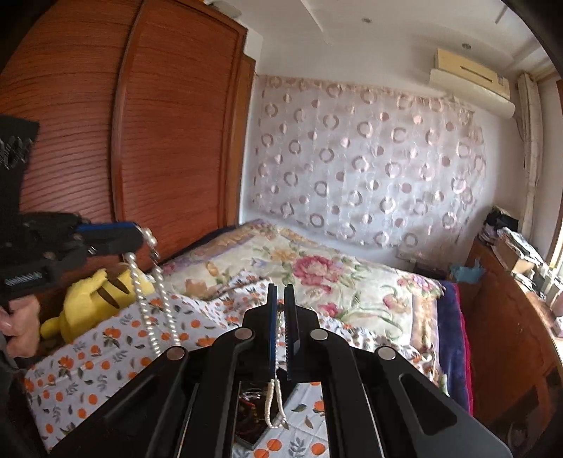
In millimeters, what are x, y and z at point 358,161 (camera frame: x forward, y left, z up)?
(1770, -700, 680)

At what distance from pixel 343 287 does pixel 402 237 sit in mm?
1149

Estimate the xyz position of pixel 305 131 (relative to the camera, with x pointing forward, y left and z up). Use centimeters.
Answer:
(188.8, -24.0, 100.7)

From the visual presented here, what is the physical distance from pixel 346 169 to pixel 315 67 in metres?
1.10

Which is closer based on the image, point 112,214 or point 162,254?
point 112,214

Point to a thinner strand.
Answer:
[276, 405]

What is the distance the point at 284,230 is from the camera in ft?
4.91

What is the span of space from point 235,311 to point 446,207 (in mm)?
1865

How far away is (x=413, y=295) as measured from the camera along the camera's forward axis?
97.8 centimetres

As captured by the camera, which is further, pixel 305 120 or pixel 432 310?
pixel 305 120

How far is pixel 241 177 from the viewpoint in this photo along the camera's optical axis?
2336 millimetres

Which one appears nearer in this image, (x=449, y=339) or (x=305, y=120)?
(x=449, y=339)

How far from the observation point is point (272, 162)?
2.15 meters

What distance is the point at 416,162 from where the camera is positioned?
1.52m

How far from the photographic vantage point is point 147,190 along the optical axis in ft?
2.77

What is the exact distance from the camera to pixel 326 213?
207.1 centimetres

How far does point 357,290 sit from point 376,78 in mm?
1809

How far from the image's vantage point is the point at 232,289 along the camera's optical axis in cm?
90.3
